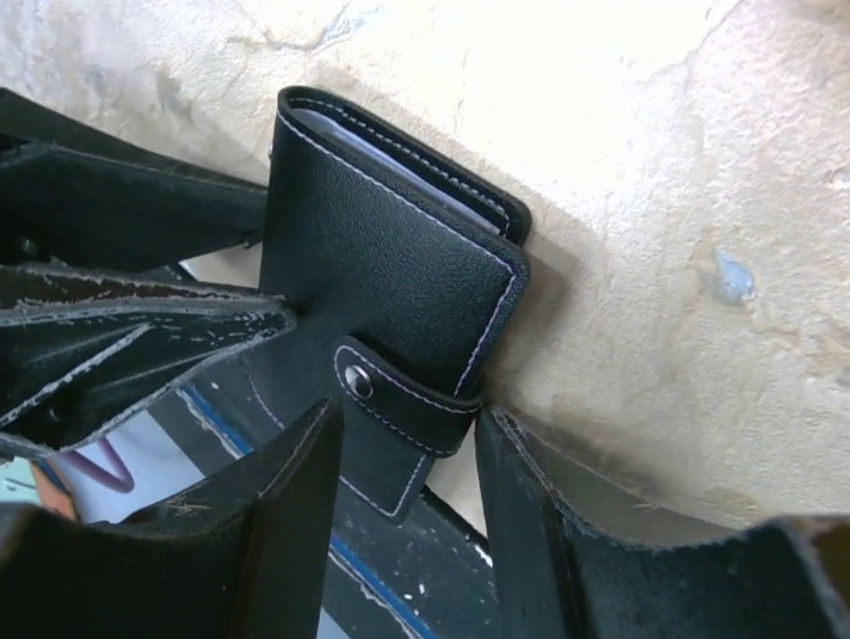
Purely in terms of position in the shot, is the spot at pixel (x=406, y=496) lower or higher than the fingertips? Lower.
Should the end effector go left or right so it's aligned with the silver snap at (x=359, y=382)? Left.
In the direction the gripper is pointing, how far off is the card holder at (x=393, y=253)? About 14 millimeters.
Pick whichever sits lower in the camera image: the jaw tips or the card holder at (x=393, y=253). The jaw tips.
